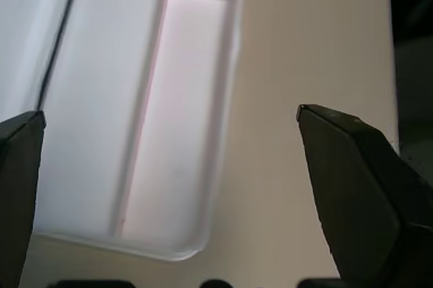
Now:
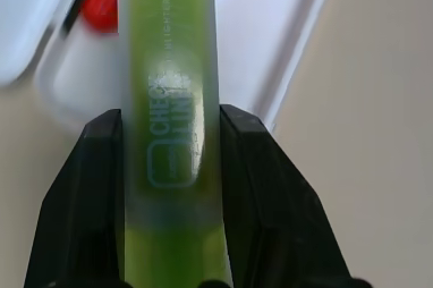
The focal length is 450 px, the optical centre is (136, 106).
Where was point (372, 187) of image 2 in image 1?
[310, 230]
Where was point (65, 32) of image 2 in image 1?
hidden
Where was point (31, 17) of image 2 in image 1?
out of view
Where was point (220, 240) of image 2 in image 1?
out of view
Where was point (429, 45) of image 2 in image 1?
hidden
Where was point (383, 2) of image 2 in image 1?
[277, 82]
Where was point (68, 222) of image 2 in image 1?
on the gripper
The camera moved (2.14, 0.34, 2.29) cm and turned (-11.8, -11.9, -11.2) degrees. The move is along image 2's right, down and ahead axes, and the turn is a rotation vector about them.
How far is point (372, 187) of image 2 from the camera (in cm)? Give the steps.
Same point in image 1: (310, 230)
Lens distortion: small
Without the rotation = (310, 230) rotated by (11.8, 11.9, 11.2) degrees = (396, 184)
Parallax in x = 396 - 372 = 24 px
Pixels from centre = 396 - 136 = 260 px
Depth = (focal length · move right - pixels from centre · move ahead) / parallax = (450 · 2.14 - 260 · 2.29) / 24 = (963 - 595.4) / 24 = 367.6 / 24 = 15.3 cm
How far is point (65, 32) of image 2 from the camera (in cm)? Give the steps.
Same point in image 1: hidden, so can't triangulate
Depth ≈ 17.1 cm
